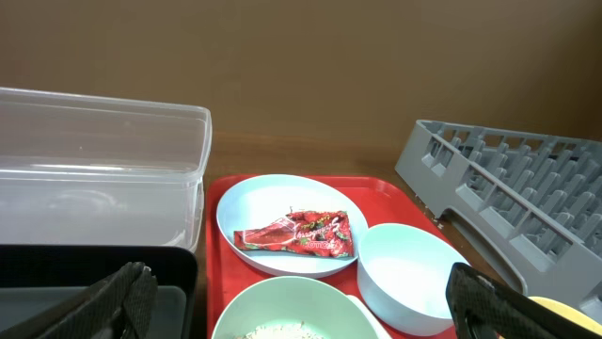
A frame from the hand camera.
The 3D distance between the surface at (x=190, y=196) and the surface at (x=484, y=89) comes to sixty-seven centimetres.
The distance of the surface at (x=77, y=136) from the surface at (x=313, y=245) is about thirty-four centimetres.
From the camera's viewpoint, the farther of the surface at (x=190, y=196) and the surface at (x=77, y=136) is the surface at (x=77, y=136).
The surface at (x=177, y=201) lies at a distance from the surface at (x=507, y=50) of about seventy centimetres.
